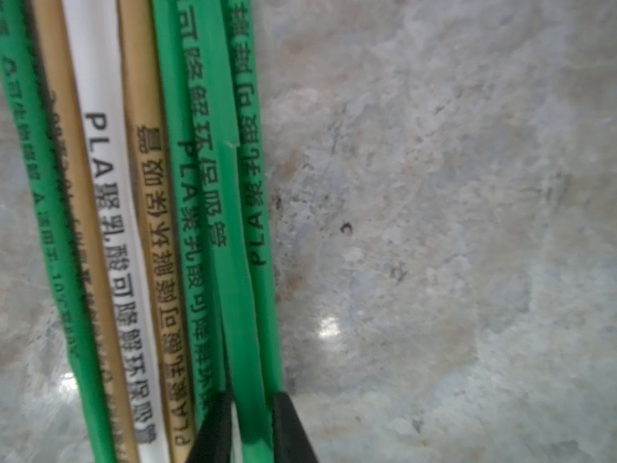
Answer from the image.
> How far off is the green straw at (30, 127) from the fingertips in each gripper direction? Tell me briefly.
57 millimetres to the left, 76 millimetres up and 14 millimetres forward in the gripper frame.
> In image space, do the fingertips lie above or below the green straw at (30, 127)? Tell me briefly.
In the photo, the fingertips are below the green straw at (30, 127).
